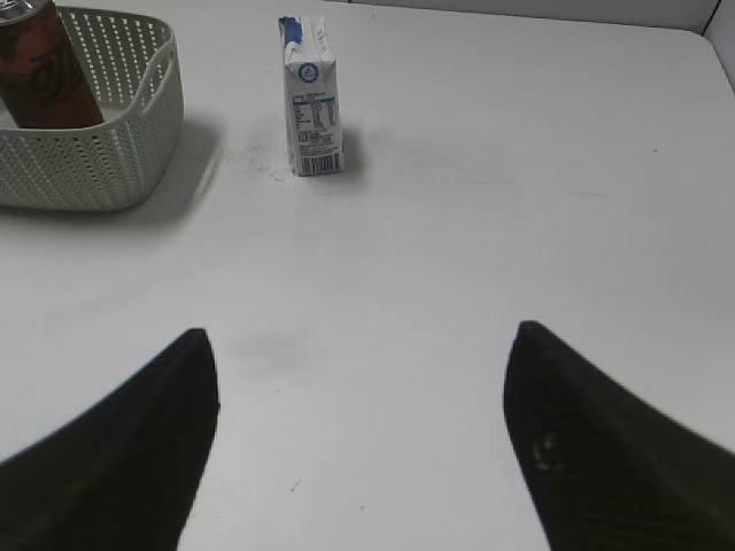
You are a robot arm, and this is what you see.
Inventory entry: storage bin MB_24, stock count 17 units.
(1) What distance is the spot at pixel [168, 432] from the camera at?
Solution: 9cm
(2) depth of the cola near [52, 75]
Solution: 40cm
(3) Tell me how far into the scene the basket near [128, 138] sits, measured from the camera.
Solution: 40cm
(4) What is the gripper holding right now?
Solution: The gripper isn't holding anything.
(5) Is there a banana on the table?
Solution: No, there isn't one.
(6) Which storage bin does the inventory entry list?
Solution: The entry lists storage bin MB_24.
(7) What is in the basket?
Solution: A dark red can
